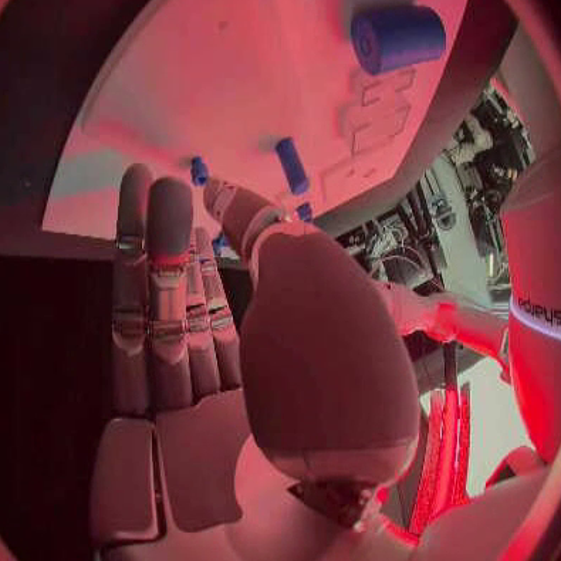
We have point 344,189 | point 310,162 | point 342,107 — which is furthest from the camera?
point 344,189

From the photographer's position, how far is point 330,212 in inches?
16.39

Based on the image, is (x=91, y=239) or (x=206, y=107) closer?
(x=206, y=107)

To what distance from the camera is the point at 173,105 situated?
8.4 centimetres

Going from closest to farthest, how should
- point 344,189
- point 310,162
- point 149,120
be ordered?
point 149,120
point 310,162
point 344,189

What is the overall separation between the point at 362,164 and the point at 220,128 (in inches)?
8.42

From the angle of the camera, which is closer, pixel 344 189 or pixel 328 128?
pixel 328 128

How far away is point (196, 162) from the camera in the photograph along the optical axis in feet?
0.397

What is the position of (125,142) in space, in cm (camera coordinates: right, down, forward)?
(-9.7, -7.3, 8.4)

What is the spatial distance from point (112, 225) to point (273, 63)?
0.184 meters

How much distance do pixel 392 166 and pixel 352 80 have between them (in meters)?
0.246

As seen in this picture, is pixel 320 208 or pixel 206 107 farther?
pixel 320 208

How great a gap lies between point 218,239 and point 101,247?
166mm

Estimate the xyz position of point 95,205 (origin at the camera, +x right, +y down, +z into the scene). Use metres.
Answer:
(-0.154, -0.052, 0.107)

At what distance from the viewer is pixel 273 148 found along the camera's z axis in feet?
0.533

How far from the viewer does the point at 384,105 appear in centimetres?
13.8

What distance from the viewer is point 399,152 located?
264 mm

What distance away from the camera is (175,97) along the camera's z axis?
8.1cm

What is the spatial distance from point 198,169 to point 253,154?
60 mm

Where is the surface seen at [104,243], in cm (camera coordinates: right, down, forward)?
(-20.1, -3.4, 15.8)

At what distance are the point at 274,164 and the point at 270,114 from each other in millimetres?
60

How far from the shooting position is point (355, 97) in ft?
0.438

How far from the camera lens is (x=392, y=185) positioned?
415 mm
